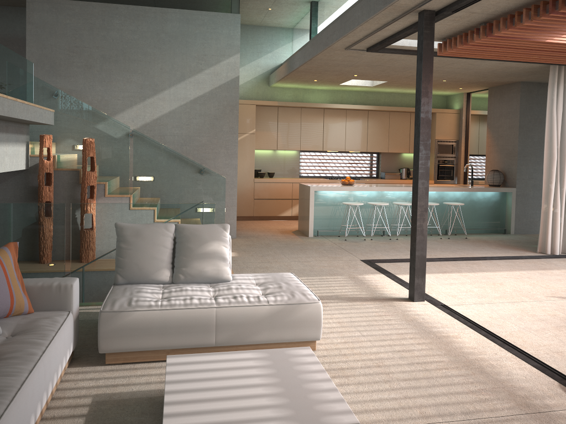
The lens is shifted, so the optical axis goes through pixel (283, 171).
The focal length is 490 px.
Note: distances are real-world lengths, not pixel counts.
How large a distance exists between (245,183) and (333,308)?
5.94 m

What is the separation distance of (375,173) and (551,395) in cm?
884

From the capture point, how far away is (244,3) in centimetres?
931

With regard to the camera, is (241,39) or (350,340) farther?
(241,39)

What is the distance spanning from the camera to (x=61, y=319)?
10.2 ft

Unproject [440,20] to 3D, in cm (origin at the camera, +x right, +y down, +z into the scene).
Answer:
(169, -162, 525)

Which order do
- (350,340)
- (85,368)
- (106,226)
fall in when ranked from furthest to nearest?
(106,226)
(350,340)
(85,368)

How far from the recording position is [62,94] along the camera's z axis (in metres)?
6.44

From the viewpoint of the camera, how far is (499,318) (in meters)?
4.60

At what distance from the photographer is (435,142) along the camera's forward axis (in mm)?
11282

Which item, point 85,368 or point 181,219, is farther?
point 181,219

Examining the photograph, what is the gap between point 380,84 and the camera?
1018 cm

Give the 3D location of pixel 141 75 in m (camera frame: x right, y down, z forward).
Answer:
(-2.29, -1.54, 7.91)

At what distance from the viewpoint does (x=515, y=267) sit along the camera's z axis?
6.73m

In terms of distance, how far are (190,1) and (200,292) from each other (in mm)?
5737

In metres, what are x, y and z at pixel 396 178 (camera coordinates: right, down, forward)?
(2.66, 0.18, 11.51)

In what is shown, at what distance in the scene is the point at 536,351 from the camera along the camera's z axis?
3830mm

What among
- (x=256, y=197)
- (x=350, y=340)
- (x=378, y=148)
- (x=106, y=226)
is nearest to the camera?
(x=350, y=340)

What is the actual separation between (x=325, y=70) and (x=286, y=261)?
3689mm

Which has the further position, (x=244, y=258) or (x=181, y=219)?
(x=244, y=258)

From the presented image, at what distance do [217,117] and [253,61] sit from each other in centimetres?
319

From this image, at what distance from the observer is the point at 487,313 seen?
473cm

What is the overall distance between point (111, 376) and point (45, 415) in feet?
1.72
